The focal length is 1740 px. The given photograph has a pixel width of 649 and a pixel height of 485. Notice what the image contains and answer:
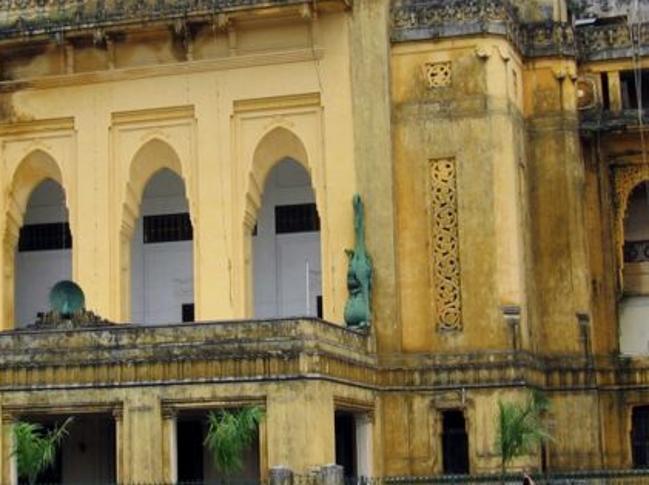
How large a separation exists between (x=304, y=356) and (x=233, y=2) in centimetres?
956

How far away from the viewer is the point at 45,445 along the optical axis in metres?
34.1

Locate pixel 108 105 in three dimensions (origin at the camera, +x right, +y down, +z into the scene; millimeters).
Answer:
(-5135, -3264, 41229)

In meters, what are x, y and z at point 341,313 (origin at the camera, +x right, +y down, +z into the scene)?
(0.37, 1.57, 38.80)

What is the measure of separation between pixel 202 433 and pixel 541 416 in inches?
301

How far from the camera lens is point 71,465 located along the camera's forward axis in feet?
130

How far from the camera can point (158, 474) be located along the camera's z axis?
34.6m

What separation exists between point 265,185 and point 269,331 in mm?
8518

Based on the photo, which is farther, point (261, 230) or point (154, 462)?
point (261, 230)

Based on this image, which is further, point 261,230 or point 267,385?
point 261,230

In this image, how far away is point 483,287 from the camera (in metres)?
38.8

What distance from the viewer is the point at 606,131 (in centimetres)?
4186

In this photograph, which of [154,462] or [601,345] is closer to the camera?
[154,462]

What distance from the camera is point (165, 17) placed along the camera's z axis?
40.1 metres

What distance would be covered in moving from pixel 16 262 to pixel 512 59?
13.4 metres

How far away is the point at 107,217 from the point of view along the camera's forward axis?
1602 inches

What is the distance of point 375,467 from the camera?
38326mm

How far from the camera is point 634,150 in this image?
139 feet

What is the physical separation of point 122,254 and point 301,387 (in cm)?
828

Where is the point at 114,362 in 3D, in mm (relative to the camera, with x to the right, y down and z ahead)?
(-4253, 2443, 35293)

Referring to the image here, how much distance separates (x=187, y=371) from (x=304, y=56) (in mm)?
8930
